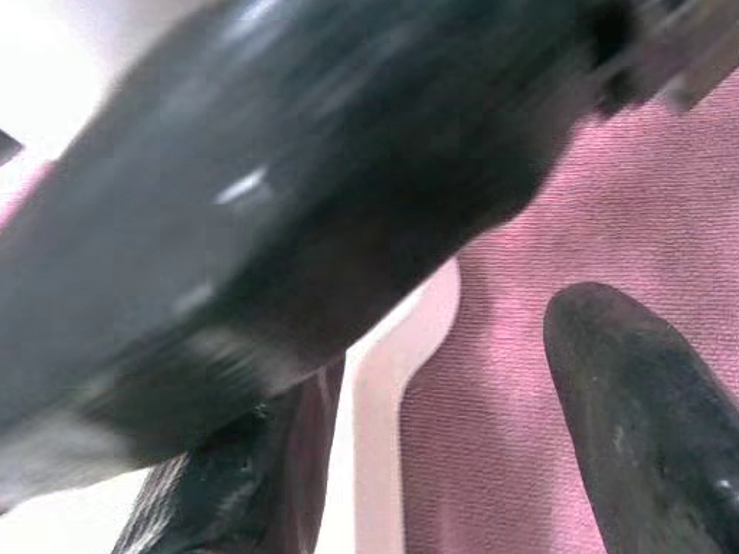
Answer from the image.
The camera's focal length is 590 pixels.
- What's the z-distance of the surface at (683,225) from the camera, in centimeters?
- The camera sees the surface at (683,225) at a depth of 14.5 cm.
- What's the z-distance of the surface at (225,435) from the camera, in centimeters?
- The camera sees the surface at (225,435) at a depth of 6.3 cm.
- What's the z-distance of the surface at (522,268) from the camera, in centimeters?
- The camera sees the surface at (522,268) at a depth of 15.9 cm.
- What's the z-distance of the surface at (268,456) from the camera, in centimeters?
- The camera sees the surface at (268,456) at a depth of 6.1 cm.
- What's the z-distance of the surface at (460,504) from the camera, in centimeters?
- The camera sees the surface at (460,504) at a depth of 14.6 cm.
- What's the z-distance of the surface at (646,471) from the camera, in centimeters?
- The camera sees the surface at (646,471) at a depth of 6.1 cm.
